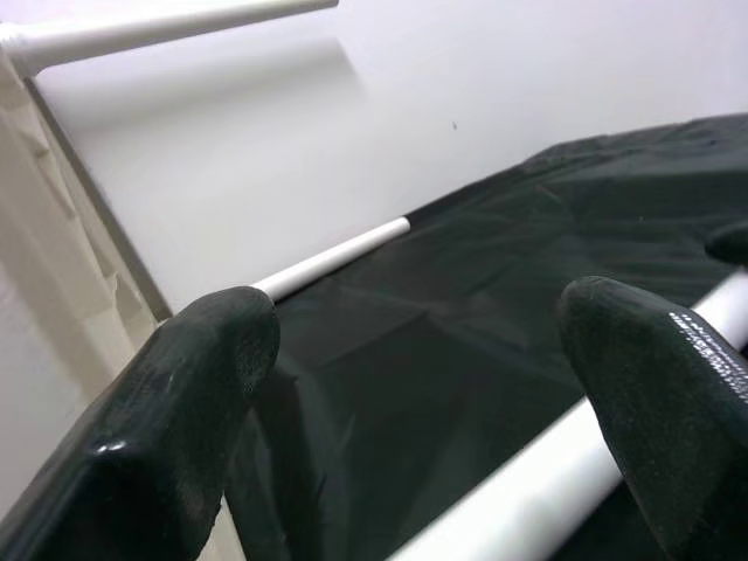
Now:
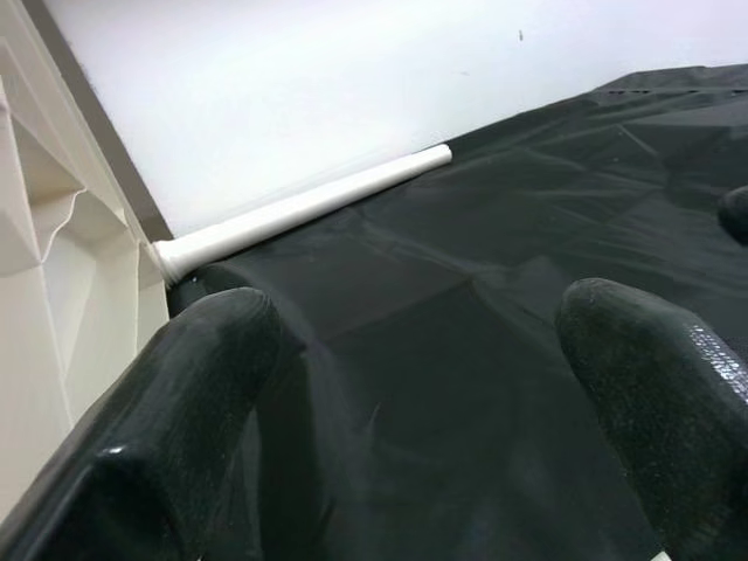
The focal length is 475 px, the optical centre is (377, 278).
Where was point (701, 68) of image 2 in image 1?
[604, 136]
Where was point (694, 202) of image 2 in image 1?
[592, 234]
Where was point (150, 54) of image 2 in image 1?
[152, 169]
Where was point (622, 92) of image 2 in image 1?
[545, 160]
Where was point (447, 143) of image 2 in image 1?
[405, 216]
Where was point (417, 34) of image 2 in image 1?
[369, 132]
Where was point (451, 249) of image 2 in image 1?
[411, 294]
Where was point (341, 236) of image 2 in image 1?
[322, 299]
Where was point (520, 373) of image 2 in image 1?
[463, 366]
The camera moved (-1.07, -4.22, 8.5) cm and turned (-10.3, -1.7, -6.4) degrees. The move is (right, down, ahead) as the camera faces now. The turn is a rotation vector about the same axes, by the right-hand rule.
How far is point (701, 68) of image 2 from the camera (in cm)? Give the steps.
Match in image 1: (604, 136)
Lens distortion: small
Without the rotation = (604, 136) rotated by (10.3, 1.7, 6.4) degrees = (659, 64)
Disparity in x = 659 − 701 = -42 px
Pixels from centre = 659 − 377 = 282 px
Depth = (focal length × move right − pixels from centre × move ahead) ÷ disparity = (475 × (-1.07) − 282 × 8.5) ÷ (-42) = (-508.25 − 2397) ÷ (-42) = -2905.25 ÷ (-42) = 69.2 cm
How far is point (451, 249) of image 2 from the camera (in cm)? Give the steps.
Match in image 1: (411, 294)
Lens distortion: small
Without the rotation = (411, 294) rotated by (10.3, 1.7, 6.4) degrees = (428, 213)
Disparity in y = 213 − 249 = -36 px
Pixels from centre = 213 − 278 = -65 px
Depth = (focal length × move down − pixels from centre × move ahead) ÷ disparity = (475 × (-4.22) − (-65) × 8.5) ÷ (-36) = (-2004.5 − (-552.5)) ÷ (-36) = -1452 ÷ (-36) = 40.3 cm
